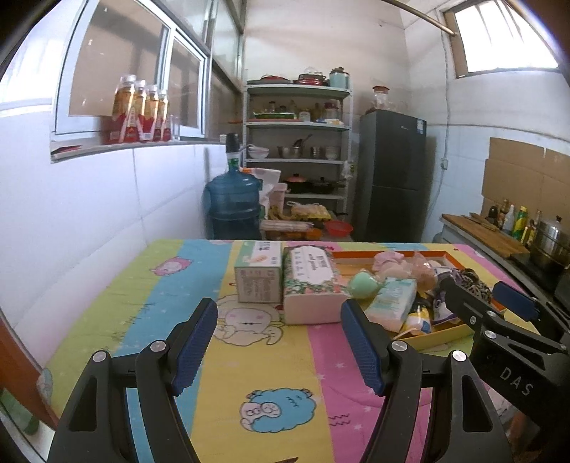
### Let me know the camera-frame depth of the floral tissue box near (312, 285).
270 millimetres

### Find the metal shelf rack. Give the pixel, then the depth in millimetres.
(297, 160), 1960 millimetres

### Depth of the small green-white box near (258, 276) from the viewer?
301 millimetres

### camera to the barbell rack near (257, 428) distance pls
no barbell rack in this image

